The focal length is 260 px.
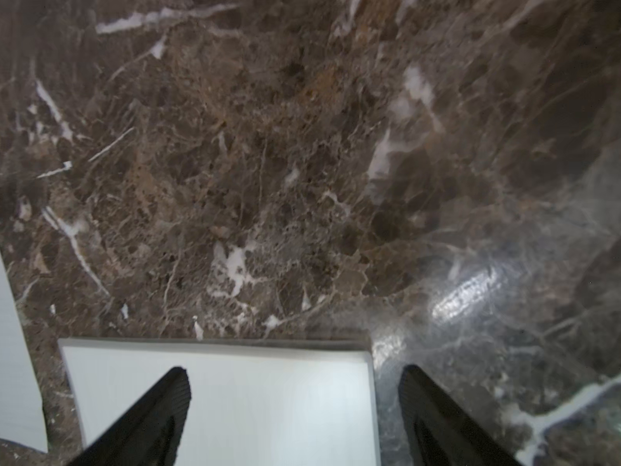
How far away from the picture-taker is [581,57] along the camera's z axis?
98 millimetres

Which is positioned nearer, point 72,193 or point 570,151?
point 570,151

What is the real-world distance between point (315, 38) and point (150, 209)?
0.12 metres

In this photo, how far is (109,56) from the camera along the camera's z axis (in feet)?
0.44

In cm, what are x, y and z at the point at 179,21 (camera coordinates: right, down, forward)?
(-6.5, -9.7, 12.4)

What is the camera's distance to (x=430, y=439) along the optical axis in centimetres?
8.3

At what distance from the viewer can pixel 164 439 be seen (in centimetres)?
7.9

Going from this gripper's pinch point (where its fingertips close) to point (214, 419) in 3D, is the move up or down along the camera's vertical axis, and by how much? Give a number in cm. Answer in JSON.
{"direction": "down", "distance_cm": 5.9}

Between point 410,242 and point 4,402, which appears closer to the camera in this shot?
point 410,242

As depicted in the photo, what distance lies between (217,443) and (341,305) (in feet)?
0.40

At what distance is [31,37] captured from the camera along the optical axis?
14.1cm

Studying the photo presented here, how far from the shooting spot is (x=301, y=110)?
12.0 centimetres

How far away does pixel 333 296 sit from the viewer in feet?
0.43

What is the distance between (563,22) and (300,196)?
11.2cm

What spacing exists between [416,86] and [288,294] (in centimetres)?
10.5

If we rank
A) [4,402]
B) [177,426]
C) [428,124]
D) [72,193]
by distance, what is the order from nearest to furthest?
[177,426] → [428,124] → [72,193] → [4,402]

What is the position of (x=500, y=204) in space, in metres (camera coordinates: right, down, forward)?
(0.076, -0.011, 0.111)

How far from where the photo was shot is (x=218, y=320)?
0.485 ft

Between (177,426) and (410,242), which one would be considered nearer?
(177,426)

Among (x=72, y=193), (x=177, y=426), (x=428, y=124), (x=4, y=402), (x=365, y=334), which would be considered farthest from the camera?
(x=4, y=402)

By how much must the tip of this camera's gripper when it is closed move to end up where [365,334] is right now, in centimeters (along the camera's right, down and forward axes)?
(3.2, -0.3, 3.6)

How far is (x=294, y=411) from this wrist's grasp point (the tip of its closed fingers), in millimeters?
68

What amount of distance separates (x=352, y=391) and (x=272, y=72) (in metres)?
0.15

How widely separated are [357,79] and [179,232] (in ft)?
0.38

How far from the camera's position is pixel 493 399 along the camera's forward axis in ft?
0.41

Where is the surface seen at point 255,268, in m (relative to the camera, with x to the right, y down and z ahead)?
(-0.030, 0.018, 0.138)

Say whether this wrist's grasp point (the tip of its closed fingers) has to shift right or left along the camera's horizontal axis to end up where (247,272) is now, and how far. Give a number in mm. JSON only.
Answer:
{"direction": "left", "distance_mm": 29}
